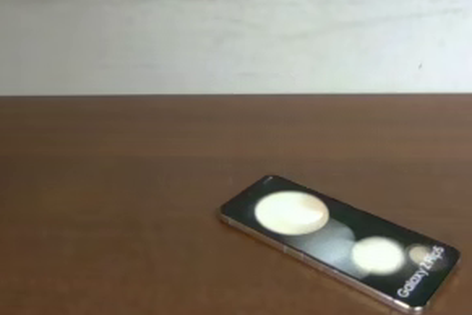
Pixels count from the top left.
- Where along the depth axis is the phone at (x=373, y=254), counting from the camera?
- 36.4 cm from the camera.
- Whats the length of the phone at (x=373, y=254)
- I'd guess 16.6 cm.
